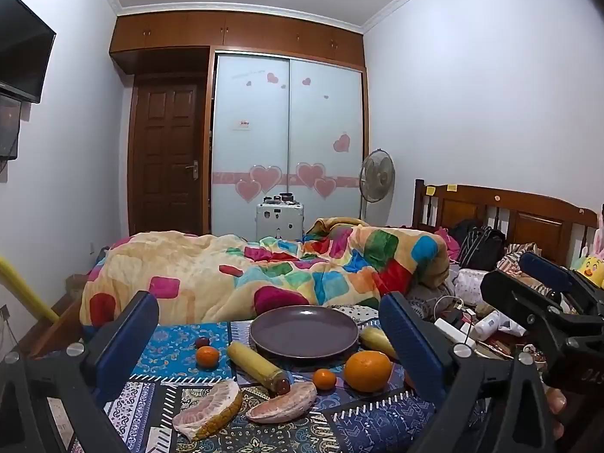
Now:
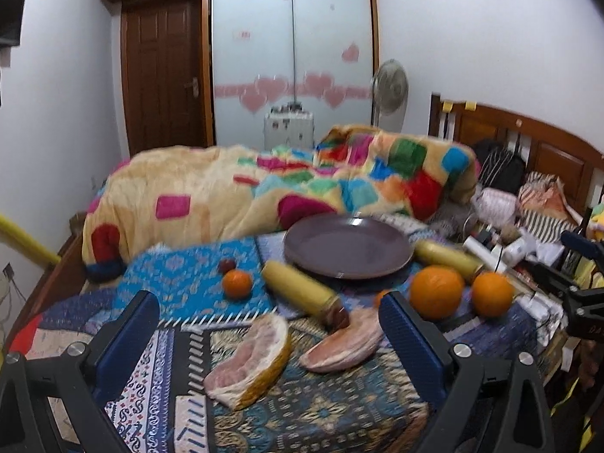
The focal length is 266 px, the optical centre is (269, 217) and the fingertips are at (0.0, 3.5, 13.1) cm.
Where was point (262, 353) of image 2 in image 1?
[216, 404]
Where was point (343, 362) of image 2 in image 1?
[277, 416]
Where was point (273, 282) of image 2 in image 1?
[235, 358]
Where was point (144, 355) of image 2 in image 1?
[130, 398]
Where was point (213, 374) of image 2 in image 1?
[180, 415]
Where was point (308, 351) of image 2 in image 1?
[252, 408]
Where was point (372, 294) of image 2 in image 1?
[313, 371]
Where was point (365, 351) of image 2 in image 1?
[296, 411]
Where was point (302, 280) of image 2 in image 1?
[257, 358]
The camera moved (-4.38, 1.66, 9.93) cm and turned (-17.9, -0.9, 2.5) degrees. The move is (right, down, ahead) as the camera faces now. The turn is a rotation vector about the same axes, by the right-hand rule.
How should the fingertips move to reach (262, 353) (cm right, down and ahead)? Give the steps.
In image 1: (216, 404)
Lens distortion: too large to triangulate
Estimated depth ≈ 21.1 cm
Right of the camera ≈ -0.6 cm
Down from the camera ≈ 11.9 cm
Offset = (right, down, depth) − fingertips = (-0.6, 11.9, 21.1) − (0.0, 3.5, 13.1) = (-0.6, 8.4, 8.0) cm
Between the fingers? no
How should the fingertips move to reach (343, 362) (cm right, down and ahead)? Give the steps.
In image 1: (277, 416)
Lens distortion: too large to triangulate
Estimated depth ≈ 20.2 cm
Right of the camera ≈ 6.5 cm
Down from the camera ≈ 12.7 cm
Offset = (right, down, depth) − fingertips = (6.5, 12.7, 20.2) − (0.0, 3.5, 13.1) = (6.5, 9.2, 7.1) cm
Between the fingers? no
